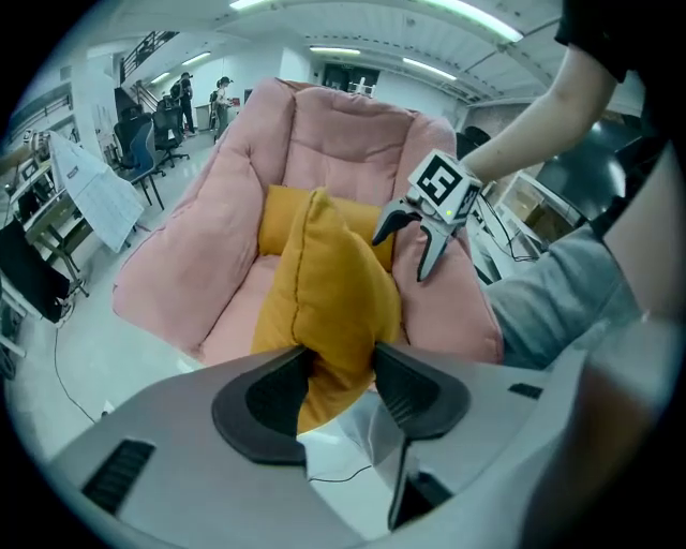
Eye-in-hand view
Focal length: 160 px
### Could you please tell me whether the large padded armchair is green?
No, it is pink.

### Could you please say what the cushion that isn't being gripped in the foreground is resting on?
It is resting on the padded armchair.

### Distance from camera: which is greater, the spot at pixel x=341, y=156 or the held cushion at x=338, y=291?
Probably the spot at pixel x=341, y=156.

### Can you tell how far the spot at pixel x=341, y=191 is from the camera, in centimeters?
Roughly 46.2 centimetres from the viewpoint.

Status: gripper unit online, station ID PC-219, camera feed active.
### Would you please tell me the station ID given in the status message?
The station ID is PC-219.

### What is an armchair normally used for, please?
Sitting on.

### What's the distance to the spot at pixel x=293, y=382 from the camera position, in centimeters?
Close to 8.6 centimetres.

